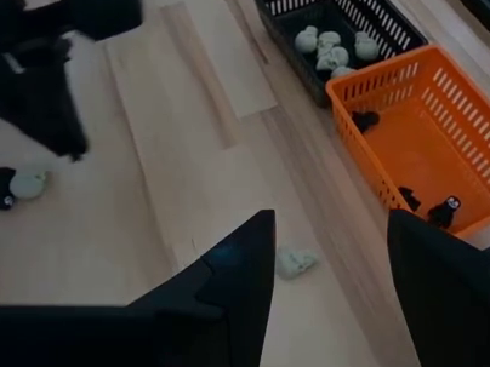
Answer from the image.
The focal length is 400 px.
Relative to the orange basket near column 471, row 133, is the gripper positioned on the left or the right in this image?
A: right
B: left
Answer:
B
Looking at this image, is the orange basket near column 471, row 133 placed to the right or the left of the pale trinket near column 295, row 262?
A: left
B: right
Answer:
B
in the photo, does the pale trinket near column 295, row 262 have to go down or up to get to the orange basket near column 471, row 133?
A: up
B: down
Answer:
A
